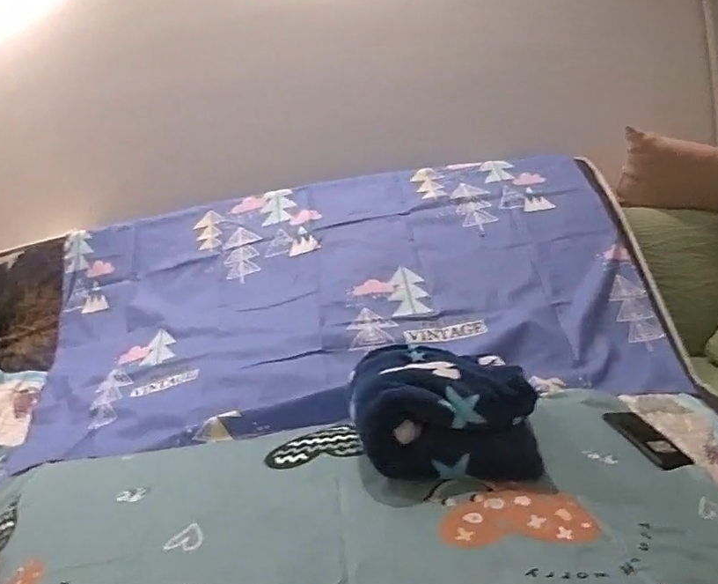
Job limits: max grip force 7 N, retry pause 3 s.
[request] depth of the point at column 552, row 74
In metres, please. Just the number.
[reply] 1.42
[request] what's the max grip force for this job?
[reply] The max grip force is 7 N.
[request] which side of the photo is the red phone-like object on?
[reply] The phone-like object is on the right, but it's black, not red.
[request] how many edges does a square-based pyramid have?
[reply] 8 edges
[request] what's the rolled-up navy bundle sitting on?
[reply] It's sitting on a grey-green printed cloth.
[request] What is the true 3D distance from the point at column 234, row 16 to the point at column 552, row 74? In metres, please. Just the number.
[reply] 0.93
[request] Compute the depth of the purple sheet at column 322, row 270 in camera coordinates. In metres, please. Just the number.
[reply] 1.29
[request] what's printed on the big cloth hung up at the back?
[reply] It has trees, pink clouds and the word VINTAGE printed on it.
[request] Compute the depth of the point at column 130, row 284 in camera coordinates. In metres, please. Just the number.
[reply] 1.39
